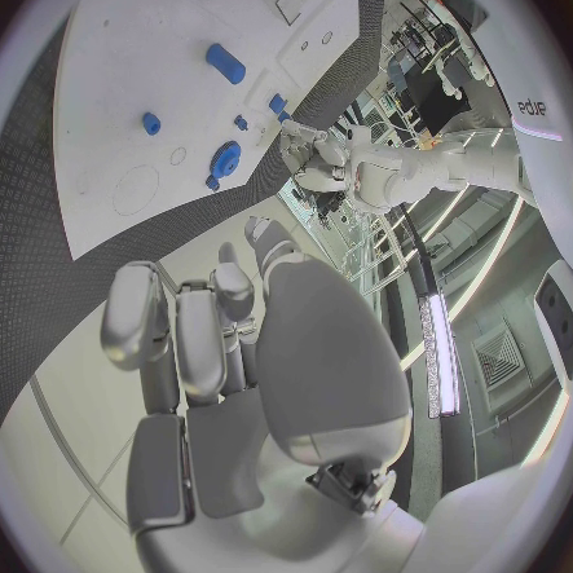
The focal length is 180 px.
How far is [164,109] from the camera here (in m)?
0.11

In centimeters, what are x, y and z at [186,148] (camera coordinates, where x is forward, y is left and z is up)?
(17.3, 12.5, 14.2)

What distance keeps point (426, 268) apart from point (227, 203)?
2.584 ft

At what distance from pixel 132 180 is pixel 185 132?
0.249 feet

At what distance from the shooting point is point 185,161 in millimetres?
189

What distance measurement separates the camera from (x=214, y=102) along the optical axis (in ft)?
0.49

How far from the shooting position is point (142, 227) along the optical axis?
0.20 metres

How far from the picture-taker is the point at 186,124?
0.476ft

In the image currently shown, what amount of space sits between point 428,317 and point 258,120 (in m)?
0.73

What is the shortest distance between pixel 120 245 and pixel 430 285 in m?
0.92

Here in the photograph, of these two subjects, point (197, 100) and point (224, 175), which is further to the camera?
point (224, 175)

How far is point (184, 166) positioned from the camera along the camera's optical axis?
0.20 m

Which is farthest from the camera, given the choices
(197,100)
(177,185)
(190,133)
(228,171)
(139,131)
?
(228,171)

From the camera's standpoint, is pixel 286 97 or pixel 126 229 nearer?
pixel 126 229

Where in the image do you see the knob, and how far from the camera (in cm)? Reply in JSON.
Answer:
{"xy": [227, 161], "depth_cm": 24.5}

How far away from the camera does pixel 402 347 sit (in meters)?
2.20

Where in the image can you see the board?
(151, 78)

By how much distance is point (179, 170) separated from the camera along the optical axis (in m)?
0.19

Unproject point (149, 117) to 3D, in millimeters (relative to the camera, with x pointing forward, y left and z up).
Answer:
(88, 111, 112)
